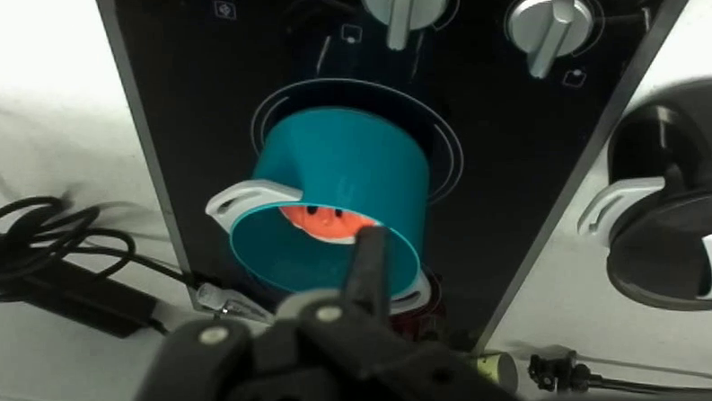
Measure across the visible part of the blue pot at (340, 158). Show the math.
Physical span ≈ 12.5 cm
Opposite edges: (216, 195), (426, 204)
Span in the image = √((426 − 216)² + (204 − 195)²) = 210 px
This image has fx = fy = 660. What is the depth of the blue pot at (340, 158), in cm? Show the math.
Distance = focal length × physical span ÷ span in the image = 660 × 12.5 ÷ 210 = 39.3 cm
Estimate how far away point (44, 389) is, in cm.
68.0
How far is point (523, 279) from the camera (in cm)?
57.3
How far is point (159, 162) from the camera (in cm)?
48.1
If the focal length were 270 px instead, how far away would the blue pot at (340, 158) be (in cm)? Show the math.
Distance = focal length × physical span ÷ span in the image = 270 × 12.5 ÷ 210 = 16.1 cm
